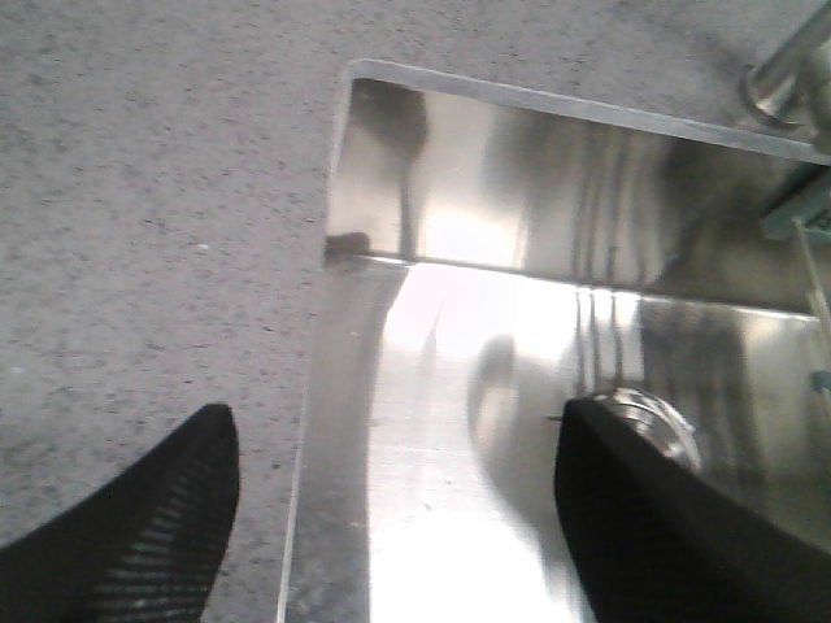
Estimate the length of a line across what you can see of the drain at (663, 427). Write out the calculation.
Physical size ≈ 8.9 cm
Edge pixels: (616, 389), (699, 456)
Size in the image = sqrt((699 - 616)^2 + (456 - 389)^2) = 107 px
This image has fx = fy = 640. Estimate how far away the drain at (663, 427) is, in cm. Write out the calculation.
Distance = focal length * physical size / size in the image = 640 * 8.9 / 107 = 53.2 cm
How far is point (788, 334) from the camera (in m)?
0.607
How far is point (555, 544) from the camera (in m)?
0.471
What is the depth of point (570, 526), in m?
0.112
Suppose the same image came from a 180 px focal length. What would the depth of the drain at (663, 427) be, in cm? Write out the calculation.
Distance = focal length * physical size / size in the image = 180 * 8.9 / 107 = 15.0 cm
